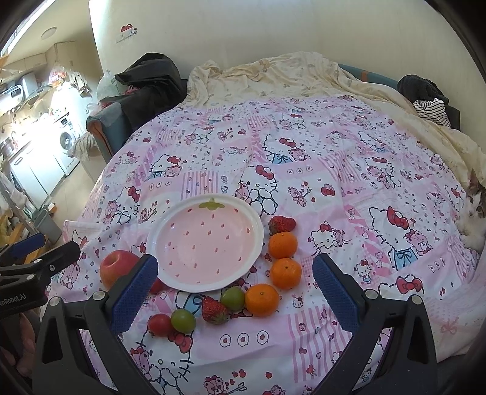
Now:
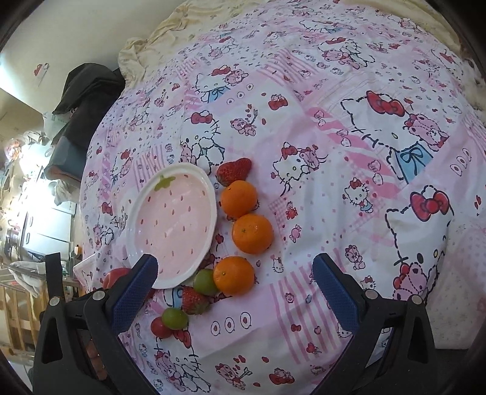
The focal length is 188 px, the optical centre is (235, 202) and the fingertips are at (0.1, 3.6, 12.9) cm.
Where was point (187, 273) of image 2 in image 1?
[209, 286]
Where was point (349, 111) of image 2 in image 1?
[373, 216]
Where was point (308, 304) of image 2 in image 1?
[315, 334]
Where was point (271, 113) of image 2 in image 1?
[320, 196]
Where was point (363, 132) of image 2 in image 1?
[378, 232]
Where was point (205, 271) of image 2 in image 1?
[237, 289]
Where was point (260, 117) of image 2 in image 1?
[311, 195]
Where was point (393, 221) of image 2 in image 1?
[383, 290]
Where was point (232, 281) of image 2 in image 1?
[265, 302]
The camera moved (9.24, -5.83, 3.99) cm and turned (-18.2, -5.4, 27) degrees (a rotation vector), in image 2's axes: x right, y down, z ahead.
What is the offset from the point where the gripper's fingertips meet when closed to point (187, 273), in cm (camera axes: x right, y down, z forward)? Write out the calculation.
Match in image 1: (209, 286)
Lens distortion: too large to triangulate
Depth by eye ~ 21.7 cm
Right of the camera ~ -6.0 cm
Down from the camera ~ 8.9 cm
Offset = (right, down, depth) - fingertips = (-6.0, 8.9, 21.7) - (0.1, 3.6, 12.9) = (-6.1, 5.3, 8.8) cm
Between the fingers? no
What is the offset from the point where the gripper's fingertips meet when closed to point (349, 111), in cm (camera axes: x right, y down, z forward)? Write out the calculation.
Match in image 1: (373, 216)
Lens distortion: too large to triangulate
Depth by eye ~ 18.3 cm
Right of the camera ~ 14.3 cm
Down from the camera ~ -11.4 cm
Offset = (right, down, depth) - fingertips = (14.3, -11.4, 18.3) - (0.1, 3.6, 12.9) = (14.2, -15.0, 5.4) cm
Between the fingers? no
